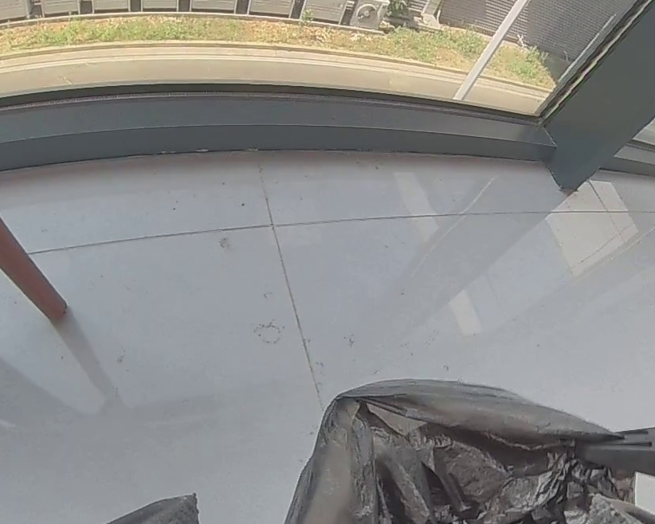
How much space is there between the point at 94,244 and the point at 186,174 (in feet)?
0.537

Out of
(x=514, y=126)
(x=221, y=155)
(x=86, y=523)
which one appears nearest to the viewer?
(x=86, y=523)

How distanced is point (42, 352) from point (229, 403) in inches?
8.69

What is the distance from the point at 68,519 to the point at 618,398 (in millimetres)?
817

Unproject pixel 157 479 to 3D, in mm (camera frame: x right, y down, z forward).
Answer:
(-181, 219, 382)

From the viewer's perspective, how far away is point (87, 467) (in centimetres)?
36.8

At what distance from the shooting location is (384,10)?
0.573 m

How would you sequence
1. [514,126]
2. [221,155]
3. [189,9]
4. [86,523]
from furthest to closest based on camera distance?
1. [514,126]
2. [221,155]
3. [189,9]
4. [86,523]

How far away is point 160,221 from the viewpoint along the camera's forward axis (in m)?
0.535

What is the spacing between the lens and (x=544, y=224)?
76.0 centimetres

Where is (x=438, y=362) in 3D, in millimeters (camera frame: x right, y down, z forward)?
(150, 136, 537)

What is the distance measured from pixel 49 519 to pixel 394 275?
51.7cm

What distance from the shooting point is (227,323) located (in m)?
0.490

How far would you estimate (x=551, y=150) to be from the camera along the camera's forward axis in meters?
0.832

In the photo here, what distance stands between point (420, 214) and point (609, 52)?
529mm

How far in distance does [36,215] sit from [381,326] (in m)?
0.480

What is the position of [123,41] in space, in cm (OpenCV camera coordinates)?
(-28.2, -30.1, 51.1)

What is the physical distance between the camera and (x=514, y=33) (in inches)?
25.33

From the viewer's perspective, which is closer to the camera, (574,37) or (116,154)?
(116,154)

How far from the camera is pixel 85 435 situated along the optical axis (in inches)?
15.12

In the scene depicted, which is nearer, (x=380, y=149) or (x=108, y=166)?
(x=108, y=166)

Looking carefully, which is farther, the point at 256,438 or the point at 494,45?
the point at 494,45

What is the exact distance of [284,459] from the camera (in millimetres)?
425
